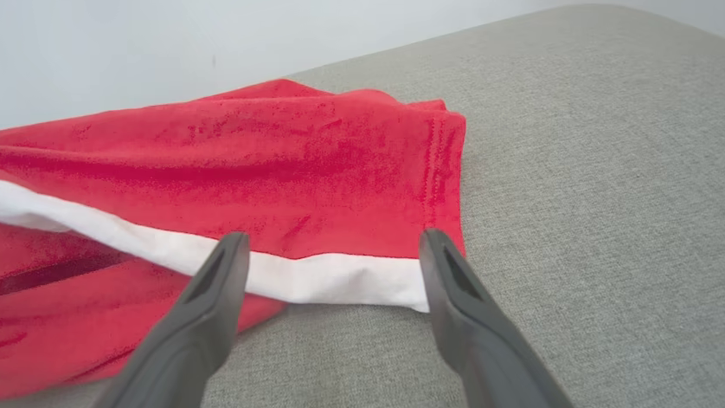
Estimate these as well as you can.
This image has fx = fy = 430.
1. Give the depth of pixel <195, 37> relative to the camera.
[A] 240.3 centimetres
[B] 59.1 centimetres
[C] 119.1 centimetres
B
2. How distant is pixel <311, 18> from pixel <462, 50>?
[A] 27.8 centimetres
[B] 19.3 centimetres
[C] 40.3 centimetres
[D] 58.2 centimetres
A
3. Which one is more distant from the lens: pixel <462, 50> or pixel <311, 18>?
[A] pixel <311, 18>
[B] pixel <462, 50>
A
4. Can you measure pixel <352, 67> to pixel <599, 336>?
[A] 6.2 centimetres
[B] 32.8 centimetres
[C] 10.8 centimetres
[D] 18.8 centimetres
B
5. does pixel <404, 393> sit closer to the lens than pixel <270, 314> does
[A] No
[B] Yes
B
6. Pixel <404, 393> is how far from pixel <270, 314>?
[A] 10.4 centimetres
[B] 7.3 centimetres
B
